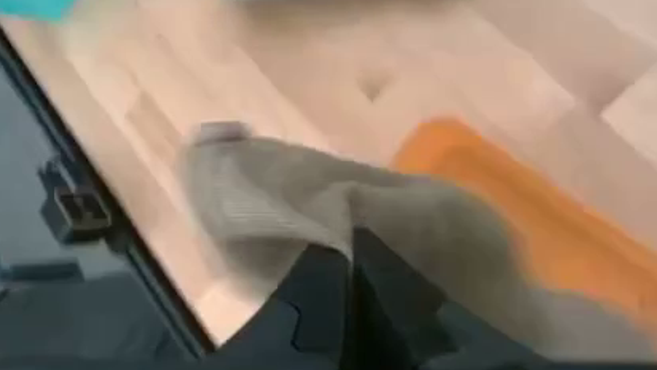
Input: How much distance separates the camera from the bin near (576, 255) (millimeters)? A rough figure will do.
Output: 344 millimeters.
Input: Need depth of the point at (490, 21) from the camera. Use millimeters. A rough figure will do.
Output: 360 millimeters.
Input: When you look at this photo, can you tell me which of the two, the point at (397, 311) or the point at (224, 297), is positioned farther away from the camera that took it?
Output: The point at (224, 297).
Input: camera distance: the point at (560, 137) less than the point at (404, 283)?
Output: No.
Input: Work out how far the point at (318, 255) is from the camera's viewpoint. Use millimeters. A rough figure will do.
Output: 87 millimeters.
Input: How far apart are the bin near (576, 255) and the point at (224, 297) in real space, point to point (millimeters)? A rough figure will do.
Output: 275 millimeters.
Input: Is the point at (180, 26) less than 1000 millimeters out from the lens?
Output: Yes.
